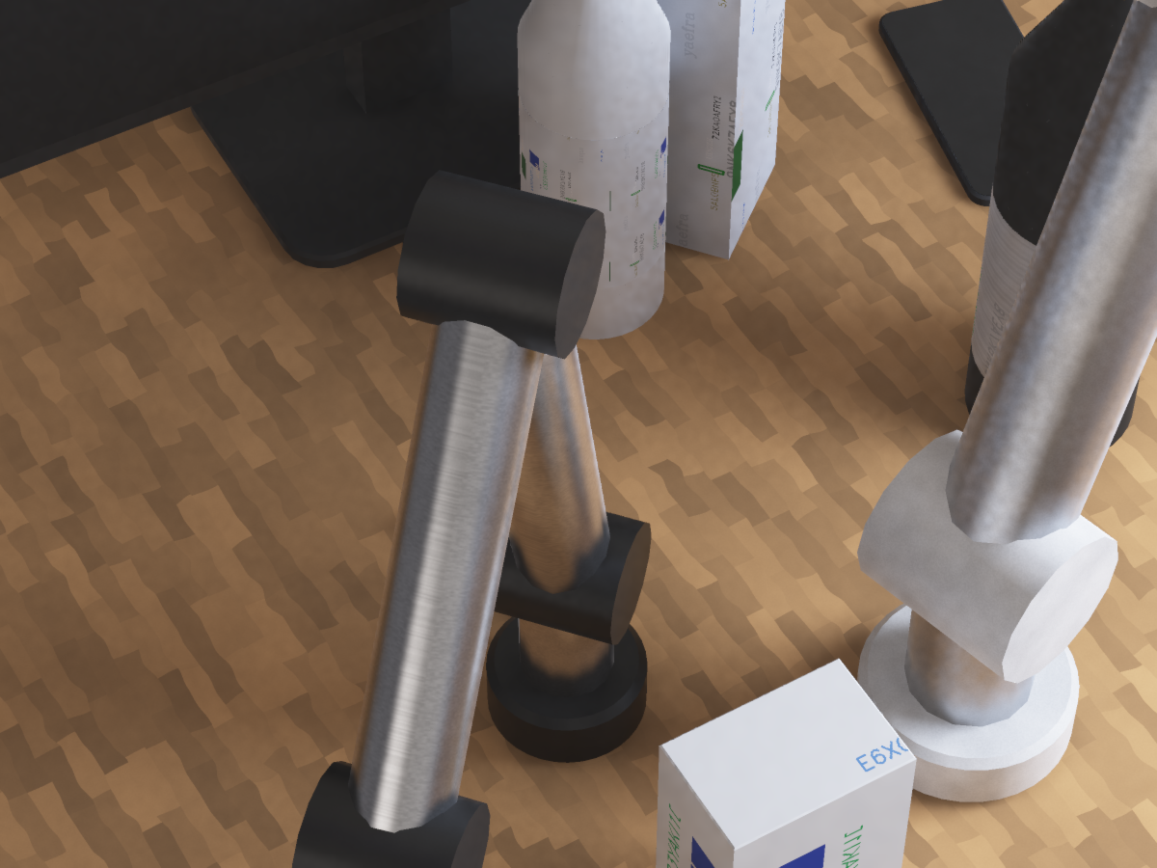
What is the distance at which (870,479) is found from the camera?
1663mm

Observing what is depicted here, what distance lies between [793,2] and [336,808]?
749 mm

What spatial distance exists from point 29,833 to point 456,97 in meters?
0.517

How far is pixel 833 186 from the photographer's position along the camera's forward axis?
1.795 m

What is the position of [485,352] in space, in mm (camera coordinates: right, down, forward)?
(-35, -31, 1227)

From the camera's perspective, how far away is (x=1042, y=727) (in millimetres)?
1523

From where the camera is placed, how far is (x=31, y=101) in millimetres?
1669

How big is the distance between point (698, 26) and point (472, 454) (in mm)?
462

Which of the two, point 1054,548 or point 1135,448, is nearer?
point 1054,548

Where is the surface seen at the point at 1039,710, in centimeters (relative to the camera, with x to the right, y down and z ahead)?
(21.7, 13.0, 152.9)

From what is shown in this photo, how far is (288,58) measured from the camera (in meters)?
1.743

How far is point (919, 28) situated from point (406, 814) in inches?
29.14

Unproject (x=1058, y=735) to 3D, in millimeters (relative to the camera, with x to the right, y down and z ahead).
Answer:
(225, 142, 1524)

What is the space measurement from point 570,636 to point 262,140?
1.433 feet

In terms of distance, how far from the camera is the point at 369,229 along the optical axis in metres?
1.762

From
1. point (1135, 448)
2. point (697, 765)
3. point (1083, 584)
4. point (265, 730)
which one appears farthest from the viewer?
point (1135, 448)

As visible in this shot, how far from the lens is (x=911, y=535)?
57.06 inches

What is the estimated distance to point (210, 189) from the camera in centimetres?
179.5

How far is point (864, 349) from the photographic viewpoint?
5.641 ft

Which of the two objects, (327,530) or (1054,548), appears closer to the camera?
(1054,548)

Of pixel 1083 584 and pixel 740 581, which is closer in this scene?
pixel 1083 584

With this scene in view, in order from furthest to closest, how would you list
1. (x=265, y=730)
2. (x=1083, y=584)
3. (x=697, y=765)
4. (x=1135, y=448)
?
(x=1135, y=448) → (x=265, y=730) → (x=1083, y=584) → (x=697, y=765)

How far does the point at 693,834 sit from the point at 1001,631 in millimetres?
168
